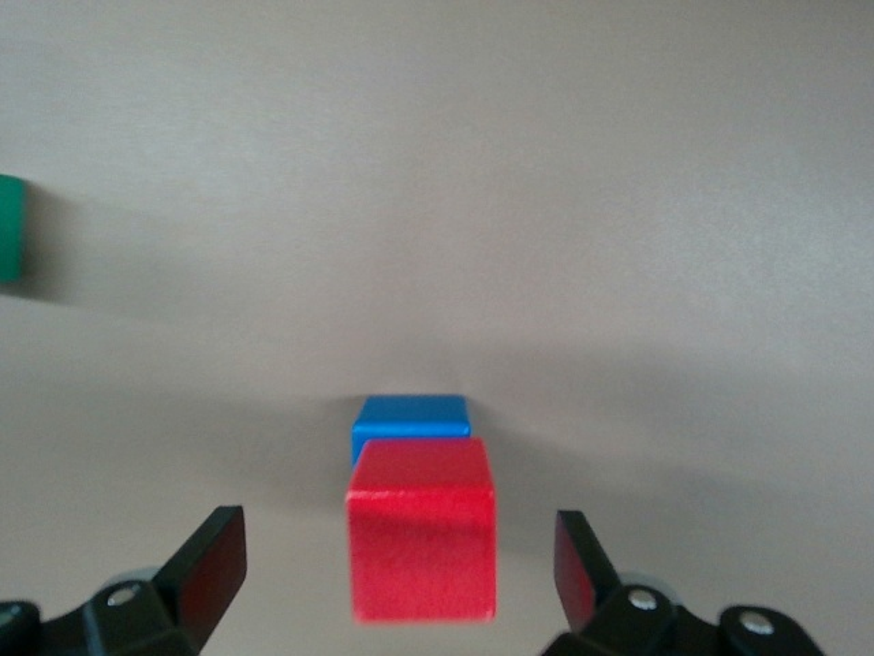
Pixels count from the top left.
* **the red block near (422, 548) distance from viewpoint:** 17.3 cm.
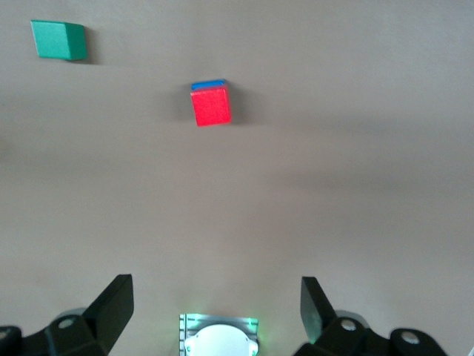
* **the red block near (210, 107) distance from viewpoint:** 41.0 cm.
